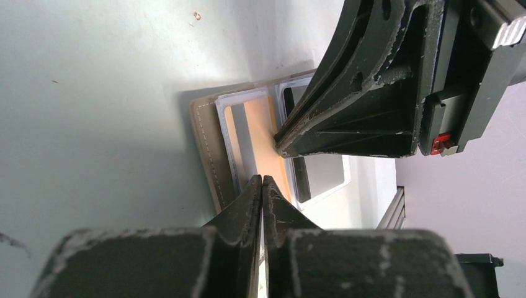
Measured sideways from the fingers, the position of the grey wallet at (x=203, y=143) is 3 centimetres left.
